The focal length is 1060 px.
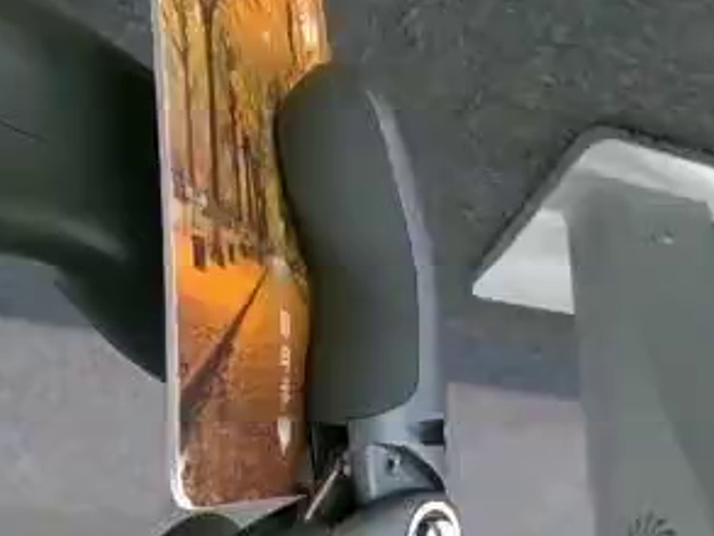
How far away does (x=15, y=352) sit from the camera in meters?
1.494

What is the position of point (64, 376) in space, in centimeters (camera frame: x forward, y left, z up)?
(155.5, 43.7, -16.3)

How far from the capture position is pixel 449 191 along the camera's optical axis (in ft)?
4.671

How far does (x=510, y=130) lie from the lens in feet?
4.467

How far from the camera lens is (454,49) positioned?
49.15 inches

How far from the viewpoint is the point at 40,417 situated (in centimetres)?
161.3

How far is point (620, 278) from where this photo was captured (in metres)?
1.353

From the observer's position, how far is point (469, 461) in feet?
6.515

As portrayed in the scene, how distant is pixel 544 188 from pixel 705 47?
0.264 meters

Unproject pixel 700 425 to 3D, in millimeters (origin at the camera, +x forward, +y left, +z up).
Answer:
(1248, -406, -187)

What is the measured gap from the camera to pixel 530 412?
1.904 meters
